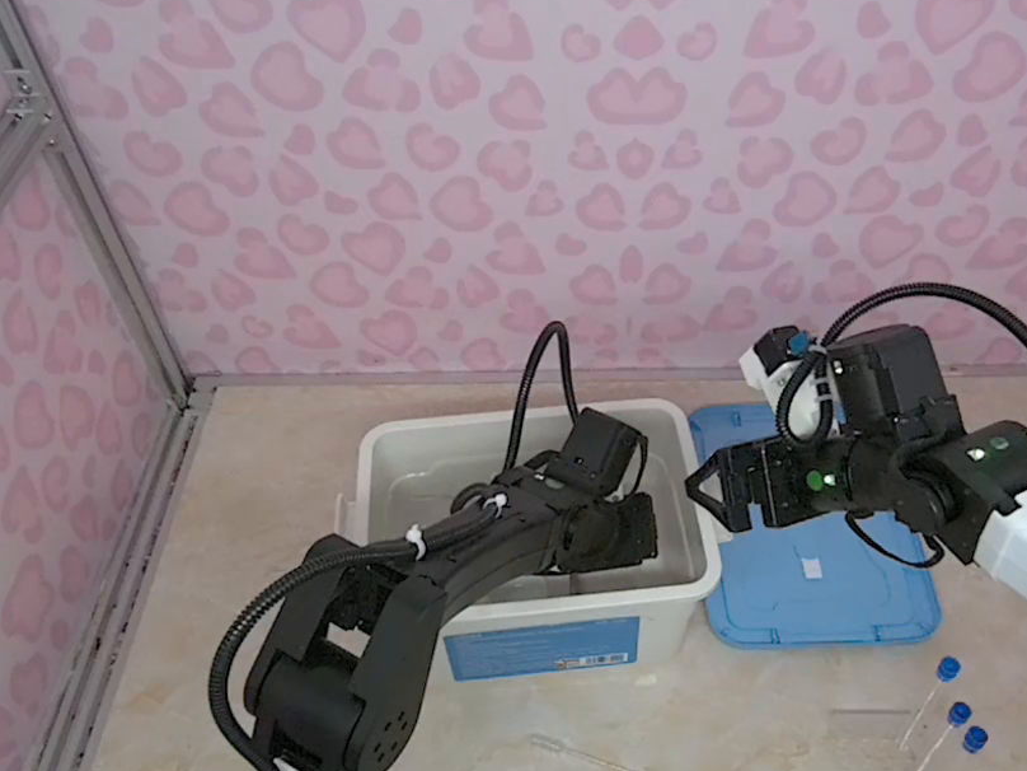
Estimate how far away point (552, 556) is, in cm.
74.8
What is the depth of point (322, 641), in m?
0.599
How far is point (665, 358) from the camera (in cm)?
125.5
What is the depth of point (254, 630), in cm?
50.5
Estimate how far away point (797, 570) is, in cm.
103.9
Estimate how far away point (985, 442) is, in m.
0.581
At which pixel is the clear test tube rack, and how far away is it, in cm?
(928, 755), 83.2 cm
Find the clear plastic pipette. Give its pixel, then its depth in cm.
(540, 739), 92.4 cm
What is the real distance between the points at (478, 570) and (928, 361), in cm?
32.9
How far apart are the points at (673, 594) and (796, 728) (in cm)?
22.1
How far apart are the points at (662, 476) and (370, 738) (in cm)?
52.1
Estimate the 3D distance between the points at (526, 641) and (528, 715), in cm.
10.2
